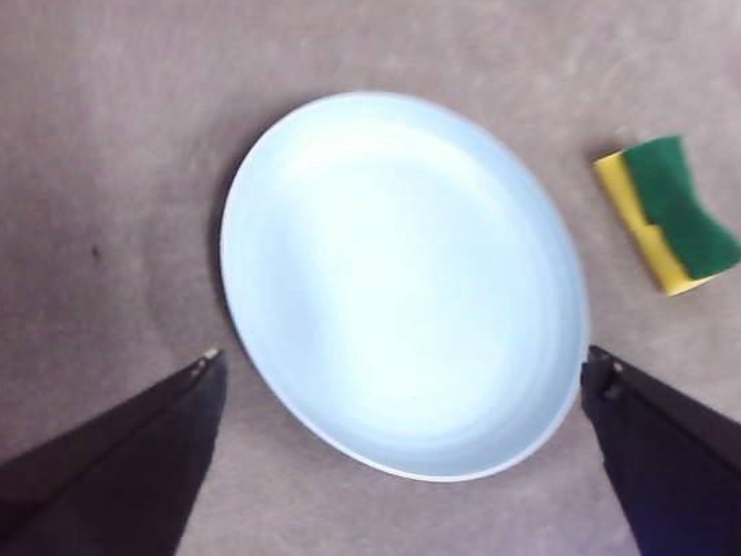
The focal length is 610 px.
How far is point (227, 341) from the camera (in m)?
0.28
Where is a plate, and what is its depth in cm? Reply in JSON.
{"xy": [399, 263], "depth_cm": 32.8}
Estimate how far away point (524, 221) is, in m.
0.37
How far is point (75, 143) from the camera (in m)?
0.28
